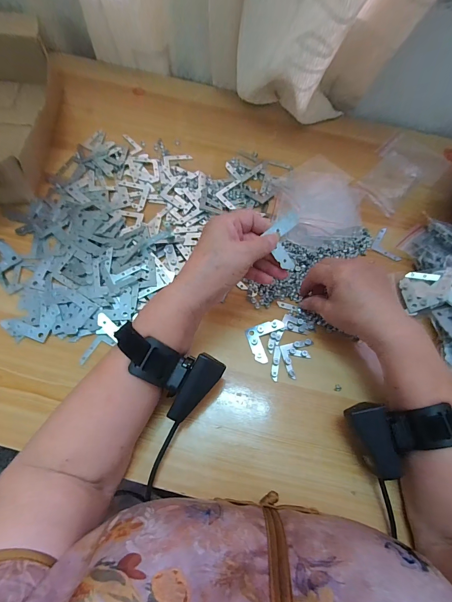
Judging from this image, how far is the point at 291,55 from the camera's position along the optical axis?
428 millimetres

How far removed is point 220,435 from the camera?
0.308m

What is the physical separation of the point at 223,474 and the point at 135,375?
14.3 centimetres

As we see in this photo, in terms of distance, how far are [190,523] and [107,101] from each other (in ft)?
2.029

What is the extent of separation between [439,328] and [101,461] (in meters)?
0.394

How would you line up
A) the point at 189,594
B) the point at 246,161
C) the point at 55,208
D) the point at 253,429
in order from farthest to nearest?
1. the point at 246,161
2. the point at 55,208
3. the point at 253,429
4. the point at 189,594

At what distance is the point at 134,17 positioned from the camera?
53.5 centimetres

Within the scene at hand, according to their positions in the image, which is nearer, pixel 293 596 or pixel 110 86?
pixel 293 596

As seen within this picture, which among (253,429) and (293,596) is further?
(253,429)

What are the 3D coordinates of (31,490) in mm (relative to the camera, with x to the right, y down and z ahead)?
(-145, 143, 209)

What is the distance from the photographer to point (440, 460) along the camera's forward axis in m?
0.244

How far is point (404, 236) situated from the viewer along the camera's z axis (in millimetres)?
434

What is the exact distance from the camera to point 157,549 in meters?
0.156

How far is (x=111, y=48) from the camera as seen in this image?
594 millimetres

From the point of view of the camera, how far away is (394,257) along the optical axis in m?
0.425

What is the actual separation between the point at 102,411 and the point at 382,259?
391mm

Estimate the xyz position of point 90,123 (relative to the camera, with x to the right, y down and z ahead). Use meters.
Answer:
(-0.211, -0.263, 0.540)

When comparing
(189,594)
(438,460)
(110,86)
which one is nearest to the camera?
(189,594)

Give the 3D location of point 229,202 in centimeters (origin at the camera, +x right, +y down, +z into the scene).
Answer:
(0.5, -12.7, 45.5)

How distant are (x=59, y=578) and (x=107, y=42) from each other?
2.349 ft

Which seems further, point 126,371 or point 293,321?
point 293,321

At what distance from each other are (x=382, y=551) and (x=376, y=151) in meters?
0.534

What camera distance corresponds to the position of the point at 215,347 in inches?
13.95
